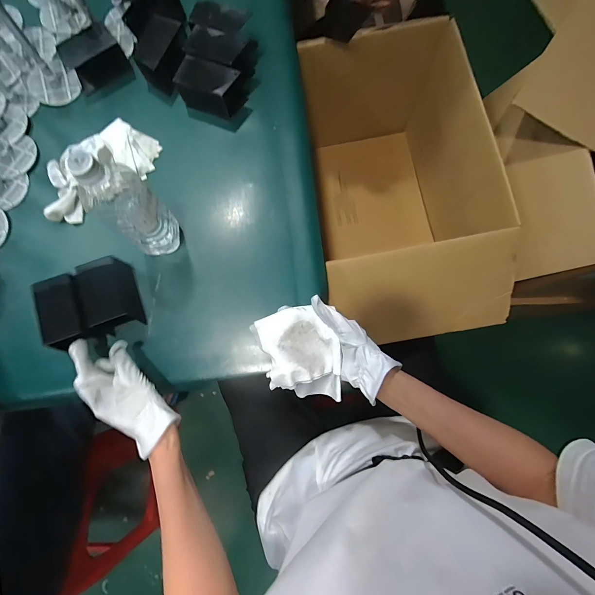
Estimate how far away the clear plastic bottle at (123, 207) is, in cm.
40.5
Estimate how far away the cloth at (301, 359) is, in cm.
43.0
